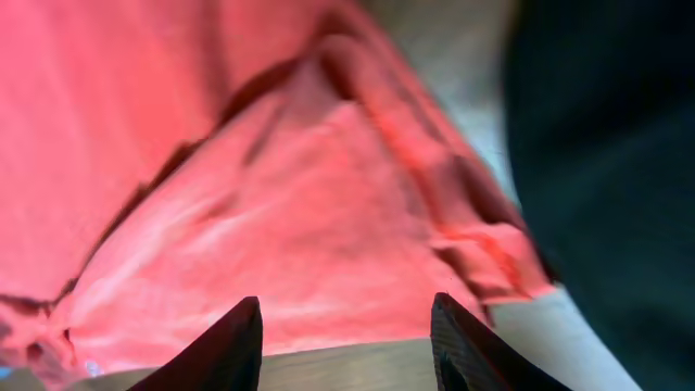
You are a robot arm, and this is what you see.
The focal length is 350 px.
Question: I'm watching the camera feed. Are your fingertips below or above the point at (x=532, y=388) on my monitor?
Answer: In the shot, the fingertips are above the point at (x=532, y=388).

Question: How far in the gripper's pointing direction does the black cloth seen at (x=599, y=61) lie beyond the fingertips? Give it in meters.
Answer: 0.035 meters forward.

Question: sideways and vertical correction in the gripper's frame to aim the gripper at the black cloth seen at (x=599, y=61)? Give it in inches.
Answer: The gripper should go 2.9 inches to the right and 2.5 inches up.

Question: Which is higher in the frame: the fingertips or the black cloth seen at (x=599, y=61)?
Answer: The black cloth seen at (x=599, y=61) is higher in the frame.

